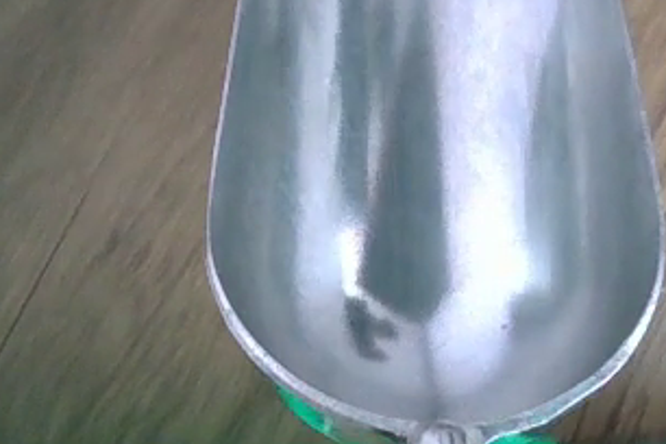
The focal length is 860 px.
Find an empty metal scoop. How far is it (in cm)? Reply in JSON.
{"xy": [432, 153], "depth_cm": 12.2}
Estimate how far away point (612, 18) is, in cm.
13.0
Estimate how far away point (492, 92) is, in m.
0.127
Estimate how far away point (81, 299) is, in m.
0.255
